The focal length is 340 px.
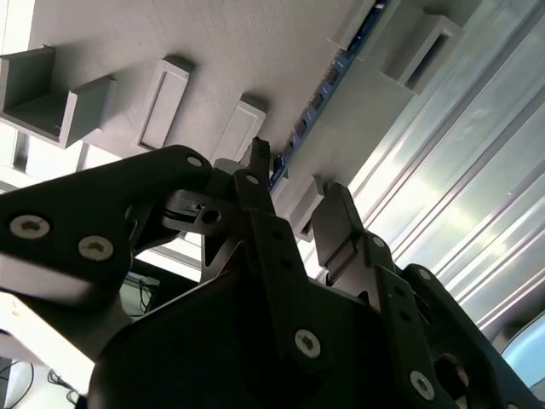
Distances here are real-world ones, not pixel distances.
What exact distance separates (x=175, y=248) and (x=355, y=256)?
182mm

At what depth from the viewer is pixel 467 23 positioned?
18.3 cm

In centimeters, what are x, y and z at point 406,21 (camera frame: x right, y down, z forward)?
(7.2, -9.6, 17.8)

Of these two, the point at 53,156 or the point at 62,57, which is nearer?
the point at 62,57

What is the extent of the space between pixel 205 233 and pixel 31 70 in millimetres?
147

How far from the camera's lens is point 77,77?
19.5cm

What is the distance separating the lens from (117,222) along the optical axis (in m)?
0.07

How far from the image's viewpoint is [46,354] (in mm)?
65

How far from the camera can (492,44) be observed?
18.9 centimetres

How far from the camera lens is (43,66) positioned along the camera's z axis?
18.3 cm

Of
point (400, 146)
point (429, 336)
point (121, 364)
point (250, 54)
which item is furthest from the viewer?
point (400, 146)

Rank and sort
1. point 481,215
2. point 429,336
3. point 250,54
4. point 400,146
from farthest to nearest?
1. point 481,215
2. point 400,146
3. point 250,54
4. point 429,336

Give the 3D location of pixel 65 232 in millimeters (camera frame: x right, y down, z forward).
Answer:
(-42, 6, 68)

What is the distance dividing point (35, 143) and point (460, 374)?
0.26 metres

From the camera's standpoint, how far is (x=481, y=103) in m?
0.21

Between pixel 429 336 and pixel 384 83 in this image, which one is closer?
pixel 429 336

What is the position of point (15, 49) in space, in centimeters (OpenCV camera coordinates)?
(-14.8, -8.8, 19.3)

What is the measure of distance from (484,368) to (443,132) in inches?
6.51

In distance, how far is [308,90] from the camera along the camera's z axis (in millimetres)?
197

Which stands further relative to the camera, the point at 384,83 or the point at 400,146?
the point at 400,146

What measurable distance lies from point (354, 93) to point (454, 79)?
0.200 feet

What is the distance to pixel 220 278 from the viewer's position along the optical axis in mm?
81

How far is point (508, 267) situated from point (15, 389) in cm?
207.3
